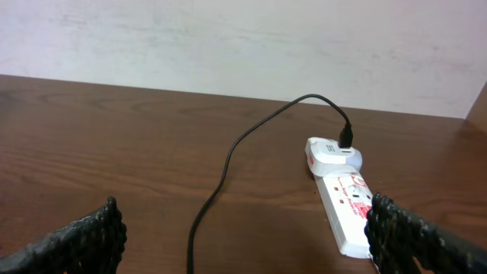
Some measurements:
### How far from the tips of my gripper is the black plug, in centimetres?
Roughly 28.9 centimetres.

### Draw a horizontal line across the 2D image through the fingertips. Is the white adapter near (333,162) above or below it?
Above.

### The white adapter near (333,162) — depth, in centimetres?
Roughly 33.1 centimetres.

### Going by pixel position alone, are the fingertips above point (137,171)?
No.

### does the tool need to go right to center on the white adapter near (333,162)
Yes.

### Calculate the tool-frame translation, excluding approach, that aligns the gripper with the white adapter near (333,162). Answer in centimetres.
Right: 12.3 centimetres and down: 9.9 centimetres.

